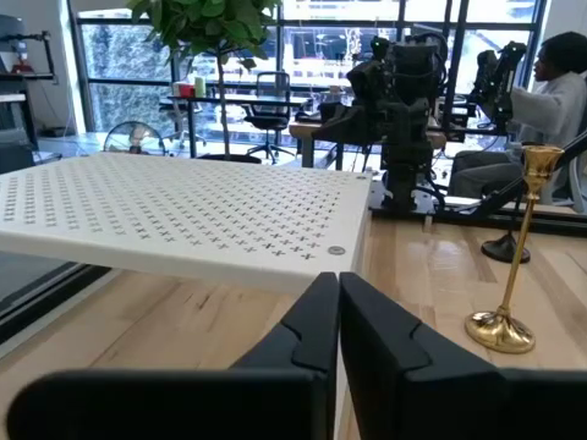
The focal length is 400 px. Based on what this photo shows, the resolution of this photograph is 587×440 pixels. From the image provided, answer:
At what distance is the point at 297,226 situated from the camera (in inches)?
10.06

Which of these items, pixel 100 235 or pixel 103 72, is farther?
pixel 103 72

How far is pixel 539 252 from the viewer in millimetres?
620

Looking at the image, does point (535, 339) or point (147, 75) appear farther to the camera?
point (147, 75)

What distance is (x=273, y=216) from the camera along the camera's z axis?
27.3 cm

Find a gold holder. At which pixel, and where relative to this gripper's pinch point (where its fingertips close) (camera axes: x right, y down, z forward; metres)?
[502,331], offset (0.199, 0.094, 0.285)

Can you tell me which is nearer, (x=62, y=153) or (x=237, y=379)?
(x=237, y=379)

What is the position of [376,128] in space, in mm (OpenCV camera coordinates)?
(122, -134, 581)

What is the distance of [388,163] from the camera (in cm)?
70.7

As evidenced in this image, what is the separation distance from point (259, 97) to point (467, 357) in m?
4.82

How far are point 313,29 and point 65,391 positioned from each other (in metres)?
4.68

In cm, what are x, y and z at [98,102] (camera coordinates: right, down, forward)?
(-234.9, -142.3, 482.2)

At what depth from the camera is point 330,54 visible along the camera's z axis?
167.91 inches

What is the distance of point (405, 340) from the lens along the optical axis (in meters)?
0.07

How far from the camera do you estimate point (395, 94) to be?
61.7cm

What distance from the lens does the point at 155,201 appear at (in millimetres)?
299

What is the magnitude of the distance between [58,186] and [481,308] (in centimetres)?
45.3

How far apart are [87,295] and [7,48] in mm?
4757
